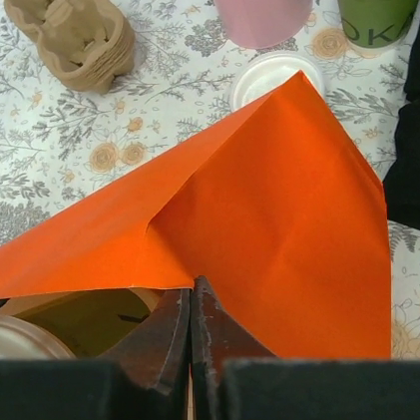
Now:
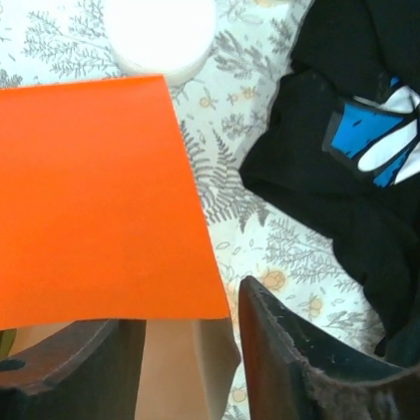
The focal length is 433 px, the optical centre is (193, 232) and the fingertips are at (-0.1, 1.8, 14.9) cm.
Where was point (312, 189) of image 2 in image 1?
out of view
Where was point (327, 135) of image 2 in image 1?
out of view
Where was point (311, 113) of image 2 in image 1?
out of view
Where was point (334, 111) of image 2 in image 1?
out of view
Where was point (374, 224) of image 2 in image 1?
out of view
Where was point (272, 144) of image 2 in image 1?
[401, 169]
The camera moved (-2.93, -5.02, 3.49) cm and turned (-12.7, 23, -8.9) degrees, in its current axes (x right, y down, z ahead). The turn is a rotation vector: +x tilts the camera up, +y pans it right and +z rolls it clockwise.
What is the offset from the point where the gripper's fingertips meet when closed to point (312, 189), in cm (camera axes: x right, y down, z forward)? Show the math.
In image 1: out of view, so can't triangulate
Depth ≈ 35.2 cm
Right of the camera = (x - centre x) * depth / focal length = (312 - 193) * 35.2 / 433 = 9.7 cm
Down from the camera = (y - centre y) * depth / focal length = (189 - 232) * 35.2 / 433 = -3.5 cm
From the fingertips = (right, down, depth) - fingertips = (9.7, -3.5, 35.2) - (-0.1, 1.8, 14.9) = (9.8, -5.3, 20.3) cm
If I closed now, would that point be between the fingertips? no
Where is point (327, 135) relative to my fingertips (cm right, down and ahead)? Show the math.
In image 1: out of view, so can't triangulate
Depth ≈ 34.9 cm
Right of the camera = (x - centre x) * depth / focal length = (327 - 193) * 34.9 / 433 = 10.8 cm
Down from the camera = (y - centre y) * depth / focal length = (135 - 232) * 34.9 / 433 = -7.8 cm
From the fingertips = (right, down, depth) - fingertips = (10.8, -7.8, 34.9) - (-0.1, 1.8, 14.9) = (10.9, -9.6, 20.0) cm
If I closed now, would that point be between the fingertips? no
